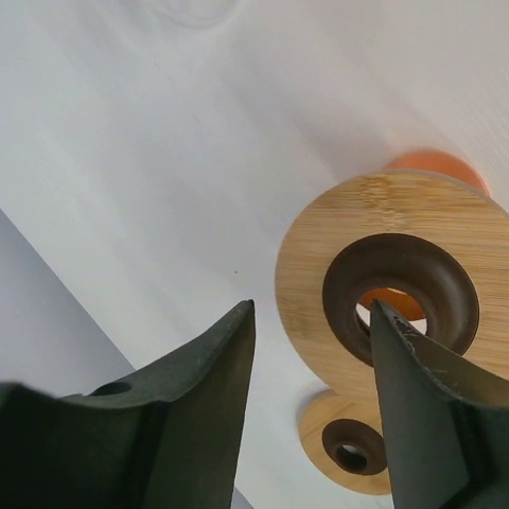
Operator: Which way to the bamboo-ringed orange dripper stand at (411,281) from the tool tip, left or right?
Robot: right
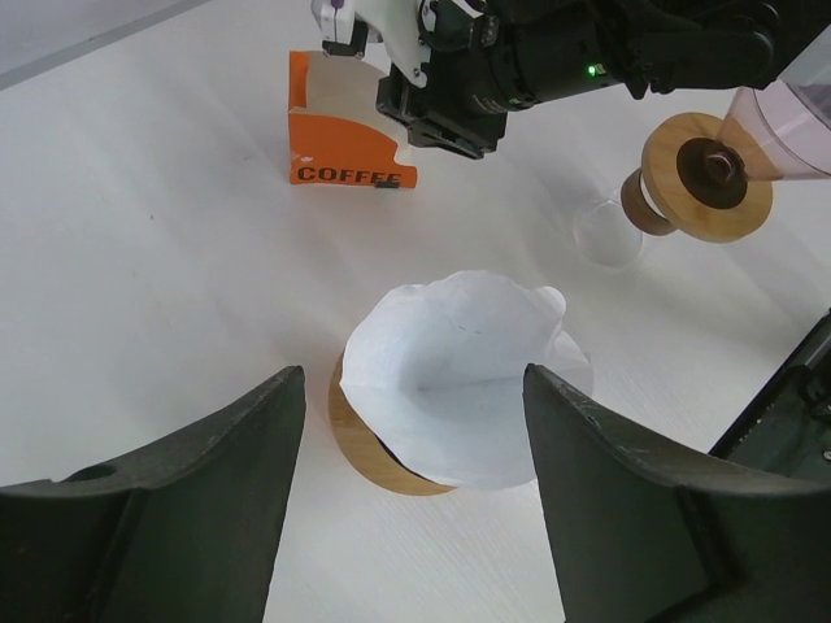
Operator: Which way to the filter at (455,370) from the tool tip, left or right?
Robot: right
